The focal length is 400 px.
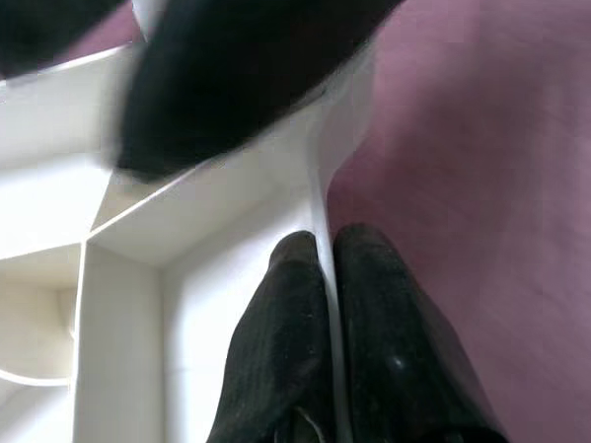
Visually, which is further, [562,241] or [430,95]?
[430,95]

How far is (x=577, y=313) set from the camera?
0.484ft

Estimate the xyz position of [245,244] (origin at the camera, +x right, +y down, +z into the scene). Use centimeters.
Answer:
(-1.9, 0.9, 15.4)

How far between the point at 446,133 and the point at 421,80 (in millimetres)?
40

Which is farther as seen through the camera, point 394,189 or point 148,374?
point 394,189

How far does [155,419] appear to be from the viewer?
13.9 centimetres

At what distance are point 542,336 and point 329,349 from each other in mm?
123

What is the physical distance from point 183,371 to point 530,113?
0.637 feet

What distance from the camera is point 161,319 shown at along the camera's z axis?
6.25 inches

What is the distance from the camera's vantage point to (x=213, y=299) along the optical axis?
0.151 metres

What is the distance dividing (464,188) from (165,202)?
13.0 centimetres

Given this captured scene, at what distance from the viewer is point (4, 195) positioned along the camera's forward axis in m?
0.216

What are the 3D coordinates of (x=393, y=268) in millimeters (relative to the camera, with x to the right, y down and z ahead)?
(17, 8, 69)

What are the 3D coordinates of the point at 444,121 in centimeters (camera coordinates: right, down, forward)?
(7.6, -5.1, 20.4)

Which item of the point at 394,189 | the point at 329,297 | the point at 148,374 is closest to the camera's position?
the point at 329,297

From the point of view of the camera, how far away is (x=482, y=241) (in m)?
0.169

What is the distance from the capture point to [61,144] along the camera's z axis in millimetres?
206

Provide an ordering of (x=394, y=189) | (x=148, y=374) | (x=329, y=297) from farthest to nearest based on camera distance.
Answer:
(x=394, y=189) > (x=148, y=374) > (x=329, y=297)

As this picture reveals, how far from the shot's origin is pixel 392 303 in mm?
62

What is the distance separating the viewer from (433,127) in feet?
0.668

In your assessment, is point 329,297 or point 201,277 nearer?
point 329,297

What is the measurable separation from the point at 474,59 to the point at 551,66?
37 millimetres

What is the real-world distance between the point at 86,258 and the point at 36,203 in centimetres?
9.7
